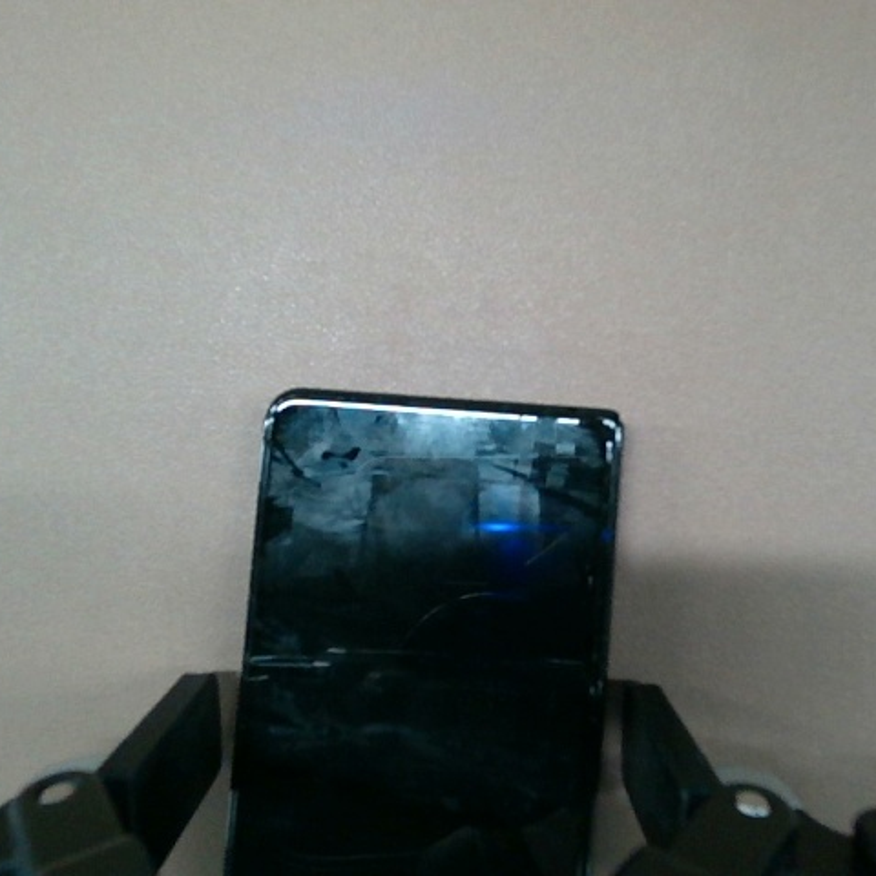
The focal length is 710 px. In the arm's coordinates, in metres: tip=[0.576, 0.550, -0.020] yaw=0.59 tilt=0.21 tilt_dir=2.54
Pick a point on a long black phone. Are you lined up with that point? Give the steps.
Long black phone: at (435, 623)
Spot straight below the gripper: (427, 697)
Offset right in the image ≈ 0.006 m
Offset up in the image ≈ 0.023 m
Image right, in the arm's axes = (cos(yaw), sin(yaw)) = (cos(0.59), sin(0.59)) = (0.831, 0.556)
Image up, in the arm's axes = (-sin(yaw), cos(yaw)) = (-0.556, 0.831)
Move = offset right × image right + offset up × image up = 0.006 × (0.831, 0.556) + 0.023 × (-0.556, 0.831) = (-0.008, 0.022) m
Goal = tip + move = (0.576, 0.550) + (-0.008, 0.022) = (0.568, 0.572) m
Length of the move = √((-0.008)² + 0.022²) = 0.023 m
Lined up (within 0.02 m)? 0.023 ≥ 0.02, so no
